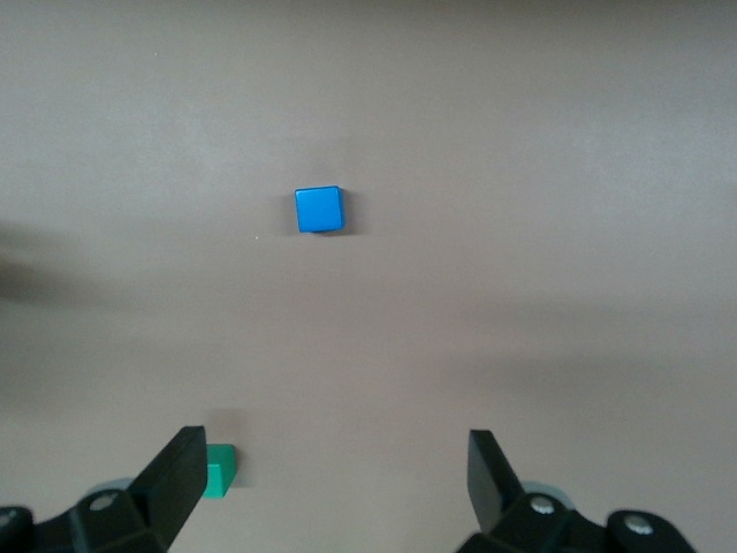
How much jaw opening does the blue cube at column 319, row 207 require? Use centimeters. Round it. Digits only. 6
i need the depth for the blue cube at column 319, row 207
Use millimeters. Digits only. 511
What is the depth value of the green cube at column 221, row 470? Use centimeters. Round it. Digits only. 58
